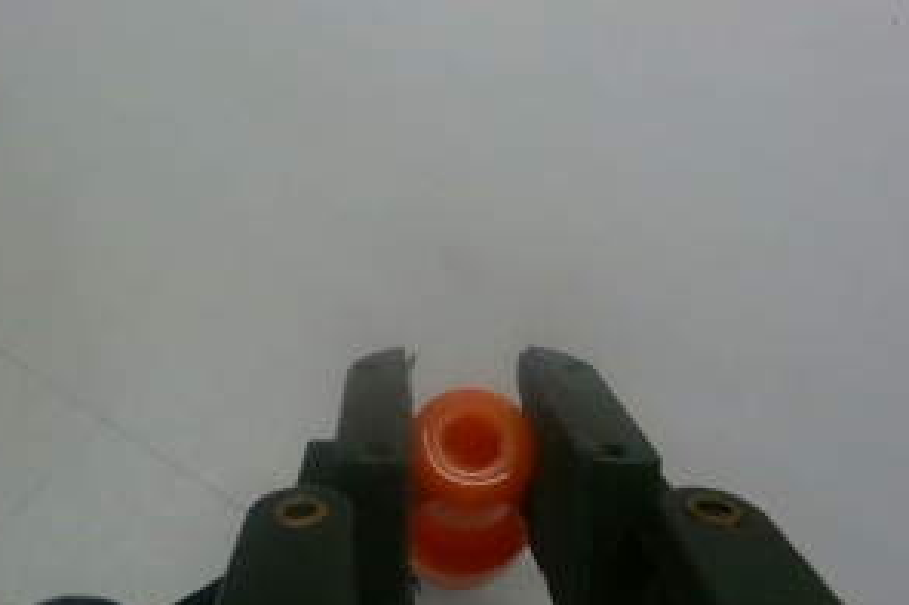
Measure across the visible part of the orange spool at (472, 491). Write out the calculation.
True size ≈ 2.8 cm
Opposite edges: (470, 585), (476, 392)
Apparent size = √((476 − 470)² + (585 − 392)²) = 193 px
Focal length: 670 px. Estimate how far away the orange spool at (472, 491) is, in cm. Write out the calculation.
Distance from the camera = focal length × true size ÷ apparent size = 670 × 2.8 ÷ 193 = 9.7 cm
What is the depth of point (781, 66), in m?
0.220
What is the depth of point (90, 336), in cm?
17.2
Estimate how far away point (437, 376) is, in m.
0.161
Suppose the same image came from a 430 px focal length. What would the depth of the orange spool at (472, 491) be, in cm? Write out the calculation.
Distance from the camera = focal length × true size ÷ apparent size = 430 × 2.8 ÷ 193 = 6.2 cm
